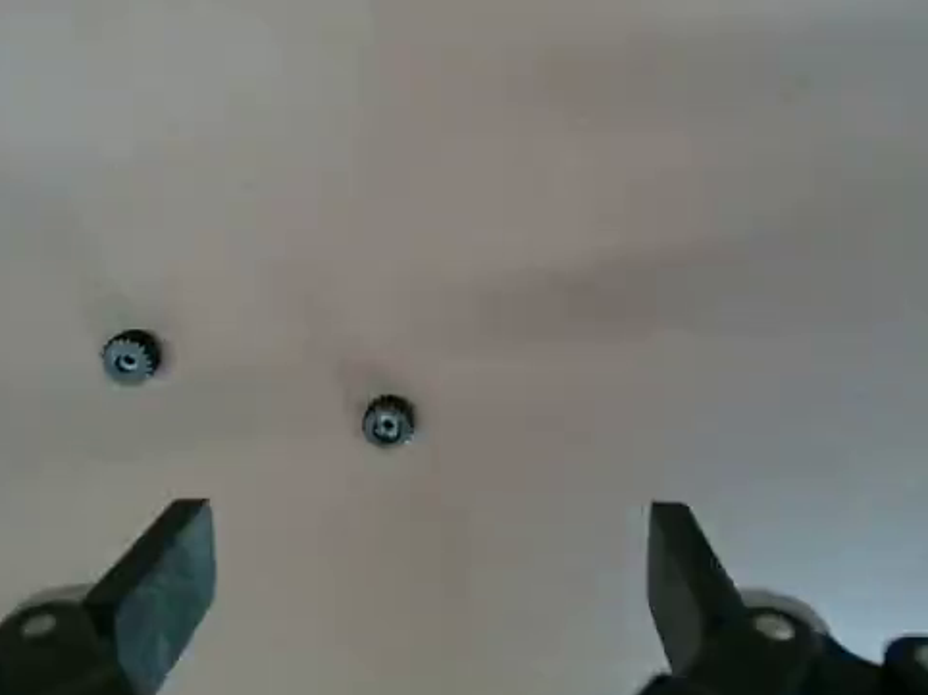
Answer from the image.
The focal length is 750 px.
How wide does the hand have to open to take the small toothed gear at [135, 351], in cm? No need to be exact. 2 centimeters, roughly.
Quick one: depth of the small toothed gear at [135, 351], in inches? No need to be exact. 12 inches, roughly.
